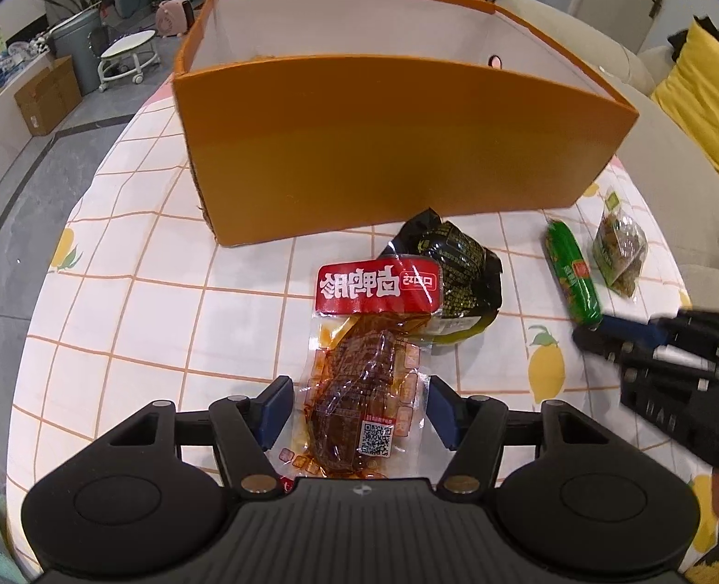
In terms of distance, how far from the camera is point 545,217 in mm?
247

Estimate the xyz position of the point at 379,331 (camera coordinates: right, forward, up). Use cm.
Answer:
(0.9, 15.5, -1.8)

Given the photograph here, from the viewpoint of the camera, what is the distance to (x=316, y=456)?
13.3 cm

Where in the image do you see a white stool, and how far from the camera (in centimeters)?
[127,53], 93.2 centimeters

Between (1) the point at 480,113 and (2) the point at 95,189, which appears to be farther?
(2) the point at 95,189

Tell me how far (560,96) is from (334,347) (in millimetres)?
182

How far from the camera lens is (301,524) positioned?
0.048 meters

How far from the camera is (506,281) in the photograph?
0.211 meters

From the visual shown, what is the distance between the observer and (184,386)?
15.4 centimetres

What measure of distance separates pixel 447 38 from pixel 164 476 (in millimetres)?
408

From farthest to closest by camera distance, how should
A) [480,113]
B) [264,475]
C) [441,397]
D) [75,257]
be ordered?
1. [75,257]
2. [480,113]
3. [441,397]
4. [264,475]

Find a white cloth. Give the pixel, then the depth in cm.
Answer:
(128,279), 17.6 cm

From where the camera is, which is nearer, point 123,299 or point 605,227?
point 123,299

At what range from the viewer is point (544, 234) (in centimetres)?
23.7

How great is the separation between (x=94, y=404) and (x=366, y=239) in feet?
0.617

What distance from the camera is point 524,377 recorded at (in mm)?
179

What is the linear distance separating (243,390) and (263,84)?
0.454 feet

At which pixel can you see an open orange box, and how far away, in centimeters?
(397,146), 16.1 centimeters

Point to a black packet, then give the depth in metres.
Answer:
[457, 270], 0.174 metres

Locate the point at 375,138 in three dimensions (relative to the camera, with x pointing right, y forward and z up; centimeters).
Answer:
(0.8, 15.2, 7.3)

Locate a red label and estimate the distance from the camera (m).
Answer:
[378, 286], 0.160 m

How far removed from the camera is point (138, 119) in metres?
0.258
